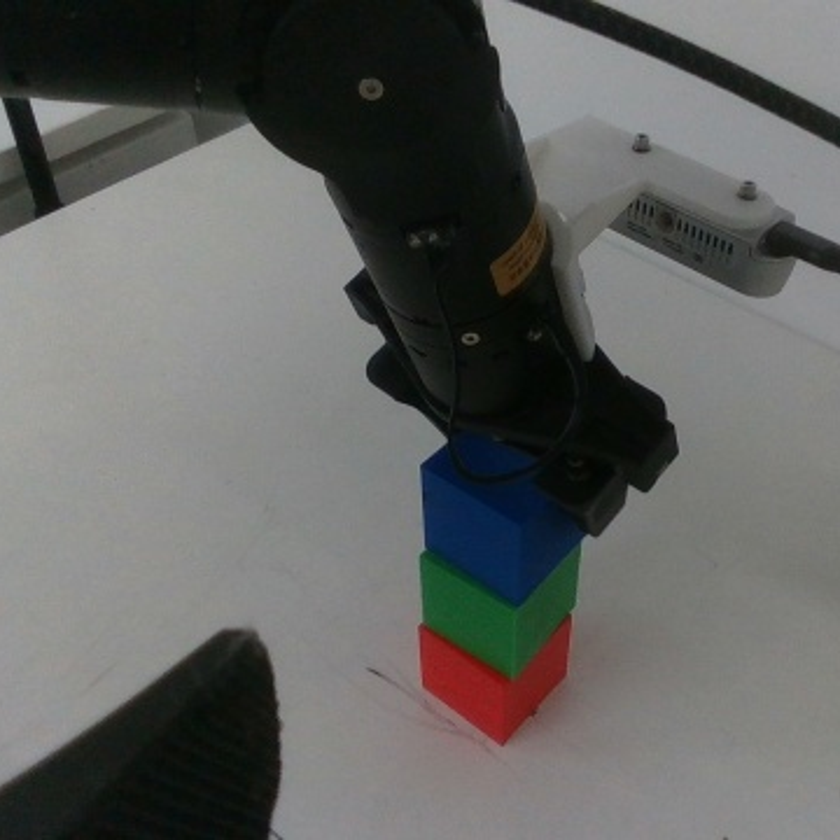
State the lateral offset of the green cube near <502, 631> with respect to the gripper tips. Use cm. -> 2.6 centimeters left
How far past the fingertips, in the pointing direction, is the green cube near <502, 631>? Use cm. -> approx. 27.4 centimeters
